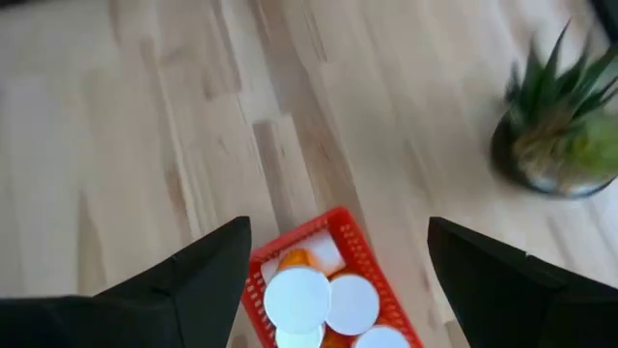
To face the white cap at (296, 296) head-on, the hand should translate twenty-two millimetres left and ninety-three millimetres down.
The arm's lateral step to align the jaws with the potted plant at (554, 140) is one hundred seventy-seven millimetres right.
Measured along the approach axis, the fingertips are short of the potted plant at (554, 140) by one hundred forty-one millimetres.
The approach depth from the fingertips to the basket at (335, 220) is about one hundred forty-nine millimetres.
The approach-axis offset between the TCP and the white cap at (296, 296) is seventy-one millimetres.
